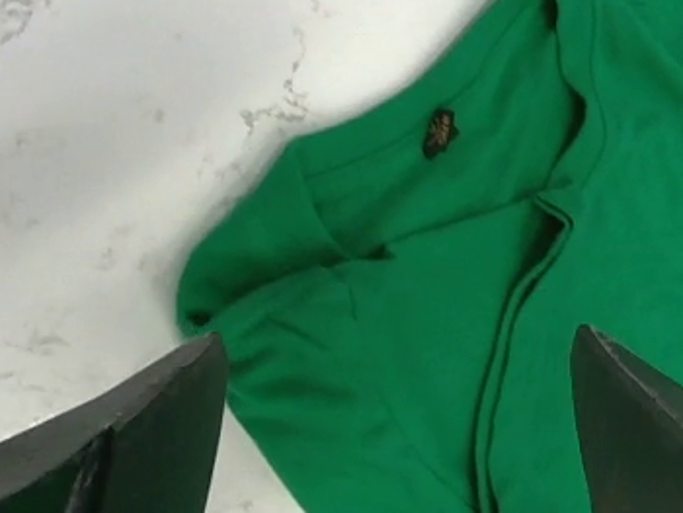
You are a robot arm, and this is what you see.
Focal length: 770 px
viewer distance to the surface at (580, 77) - 32.2 centimetres
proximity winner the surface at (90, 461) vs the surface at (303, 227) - the surface at (90, 461)
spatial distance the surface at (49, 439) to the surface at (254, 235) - 15.8 centimetres
